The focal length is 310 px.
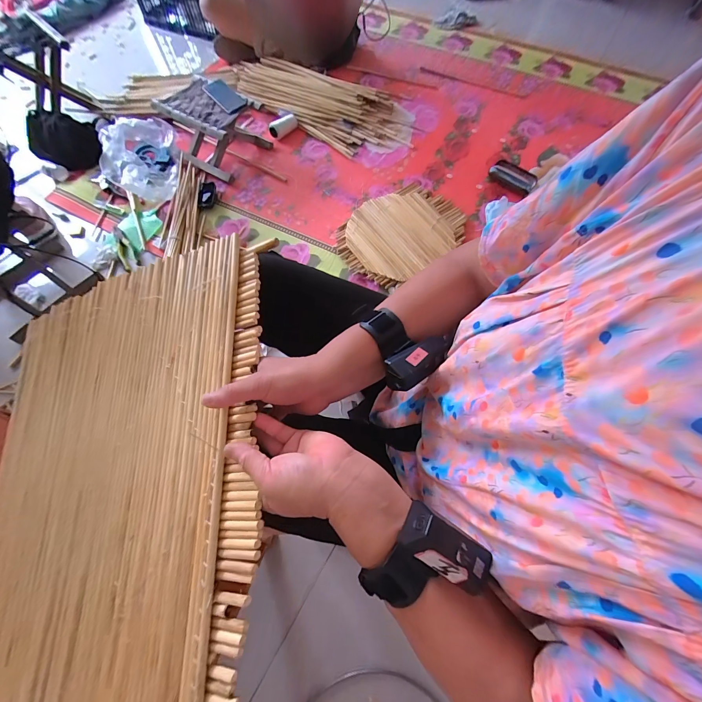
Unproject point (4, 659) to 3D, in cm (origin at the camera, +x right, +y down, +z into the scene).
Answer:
(-39.6, 35.1, 35.7)

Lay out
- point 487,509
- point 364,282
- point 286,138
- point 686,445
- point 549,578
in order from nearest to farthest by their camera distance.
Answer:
point 686,445
point 549,578
point 487,509
point 364,282
point 286,138

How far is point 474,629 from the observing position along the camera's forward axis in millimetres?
227

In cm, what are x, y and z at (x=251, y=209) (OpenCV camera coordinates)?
(-32.5, -46.1, 101.6)

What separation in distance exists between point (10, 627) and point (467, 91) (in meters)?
1.847

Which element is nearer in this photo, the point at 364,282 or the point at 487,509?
the point at 487,509

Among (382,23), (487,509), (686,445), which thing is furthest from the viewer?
(382,23)

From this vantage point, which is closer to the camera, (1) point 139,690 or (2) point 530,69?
(1) point 139,690

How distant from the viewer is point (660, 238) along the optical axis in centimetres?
16.9

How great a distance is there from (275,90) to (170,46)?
2.447 ft

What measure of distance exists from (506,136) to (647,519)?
57.17 inches

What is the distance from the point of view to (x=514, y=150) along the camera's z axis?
118.2 cm

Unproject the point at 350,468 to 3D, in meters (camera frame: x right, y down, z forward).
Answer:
(0.000, 0.098, 0.258)

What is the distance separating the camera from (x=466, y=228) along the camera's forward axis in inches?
40.52

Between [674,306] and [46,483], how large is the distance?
649mm

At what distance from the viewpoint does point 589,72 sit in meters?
1.369

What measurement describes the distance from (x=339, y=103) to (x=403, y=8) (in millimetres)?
788

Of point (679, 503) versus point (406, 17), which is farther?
point (406, 17)

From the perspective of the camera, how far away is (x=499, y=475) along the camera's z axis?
235 mm

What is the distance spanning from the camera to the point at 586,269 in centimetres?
20.5

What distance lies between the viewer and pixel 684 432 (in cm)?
13.4

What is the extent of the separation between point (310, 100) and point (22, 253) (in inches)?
40.10

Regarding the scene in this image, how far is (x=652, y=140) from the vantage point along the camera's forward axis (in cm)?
18.6
